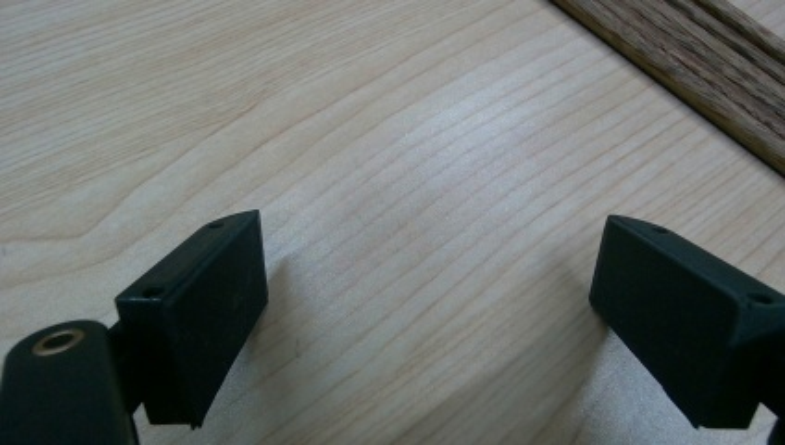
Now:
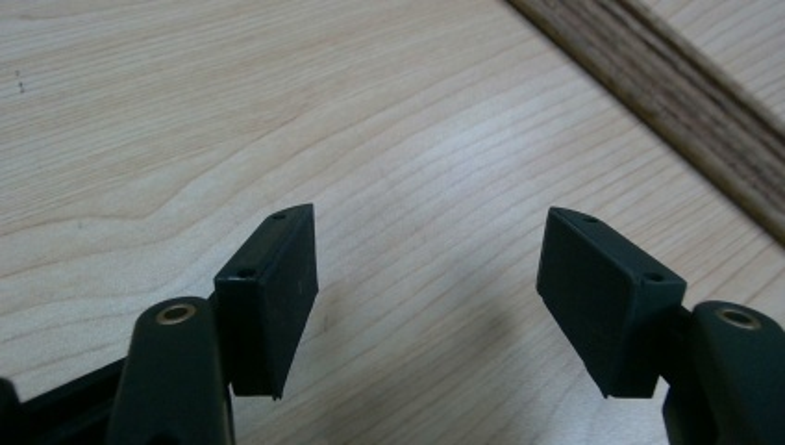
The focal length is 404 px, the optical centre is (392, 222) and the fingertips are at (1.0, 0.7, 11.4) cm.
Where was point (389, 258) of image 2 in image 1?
[370, 263]
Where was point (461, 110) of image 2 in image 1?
[445, 84]
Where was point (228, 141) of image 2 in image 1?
[177, 140]
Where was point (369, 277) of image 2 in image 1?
[347, 287]
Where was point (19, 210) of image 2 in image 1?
out of view
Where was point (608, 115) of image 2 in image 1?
[615, 77]
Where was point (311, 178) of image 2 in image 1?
[275, 176]
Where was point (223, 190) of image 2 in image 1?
[172, 197]
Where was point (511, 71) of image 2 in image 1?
[500, 35]
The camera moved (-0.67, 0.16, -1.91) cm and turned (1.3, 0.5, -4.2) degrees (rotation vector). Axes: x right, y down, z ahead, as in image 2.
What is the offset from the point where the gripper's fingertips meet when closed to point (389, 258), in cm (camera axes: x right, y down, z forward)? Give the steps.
Same point in image 1: (370, 263)
Lens distortion: small
Without the rotation = (370, 263) rotated by (-1.3, -0.5, 4.2) degrees = (363, 270)
Disparity in x = 363 - 389 = -26 px
Pixels from centre = 363 - 392 = -29 px
Depth = (focal length * move right - pixels from centre * move ahead) / disparity = (404 * (-0.67) - (-29) * (-1.91)) / (-26) = (-270.68 - 55.39) / (-26) = -326.07 / (-26) = 12.5 cm
Right of the camera = (x - centre x) * depth / focal length = (389 - 392) * 12.5 / 404 = -0.1 cm
Down from the camera = (y - centre y) * depth / focal length = (258 - 222) * 12.5 / 404 = 1.1 cm
From the fingertips = (right, down, depth) - fingertips = (-0.1, 1.1, 12.5) - (1.0, 0.7, 11.4) = (-1.1, 0.4, 1.1) cm
Between the fingers? maybe
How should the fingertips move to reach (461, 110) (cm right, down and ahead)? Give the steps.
Same point in image 1: (445, 84)
Lens distortion: small
Without the rotation = (445, 84) rotated by (-1.3, -0.5, 4.2) degrees = (451, 98)
Disparity in y = 98 - 110 = -12 px
Pixels from centre = 98 - 222 = -124 px
Depth = (focal length * move down - pixels from centre * move ahead) / disparity = (404 * 0.16 - (-124) * (-1.91)) / (-12) = (64.64 - 236.84) / (-12) = -172.2 / (-12) = 14.3 cm
Right of the camera = (x - centre x) * depth / focal length = (461 - 392) * 14.3 / 404 = 2.4 cm
Down from the camera = (y - centre y) * depth / focal length = (110 - 222) * 14.3 / 404 = -4.0 cm
From the fingertips = (right, down, depth) - fingertips = (2.4, -4.0, 14.3) - (1.0, 0.7, 11.4) = (1.4, -4.7, 2.9) cm
Between the fingers? no
